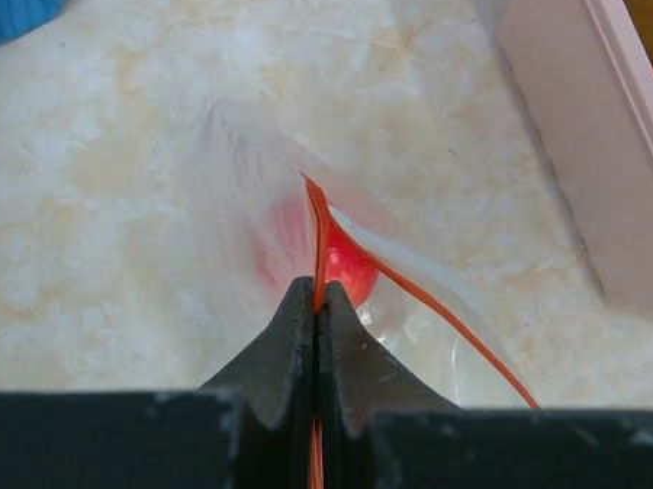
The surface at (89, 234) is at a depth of 15.0 inches.
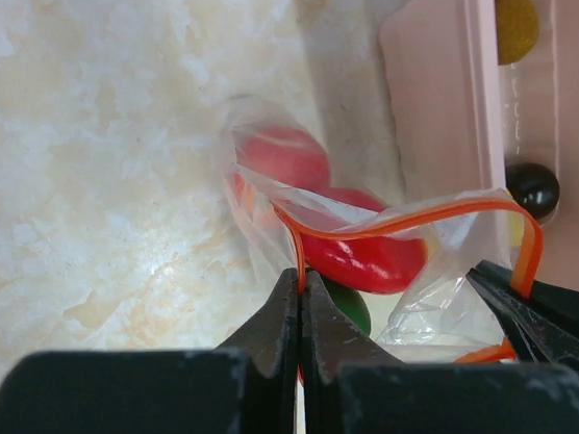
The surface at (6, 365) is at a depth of 12.5 inches.
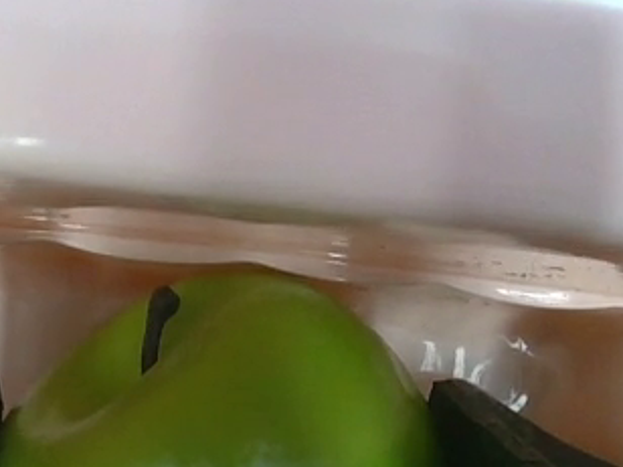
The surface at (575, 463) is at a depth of 4.0 inches.
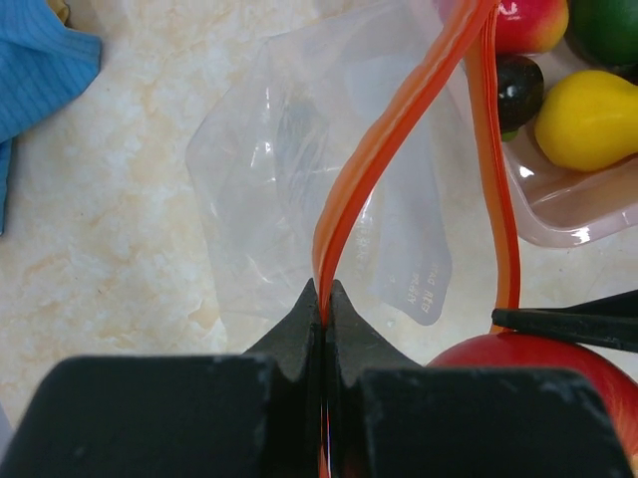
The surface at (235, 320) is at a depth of 16.6 inches.
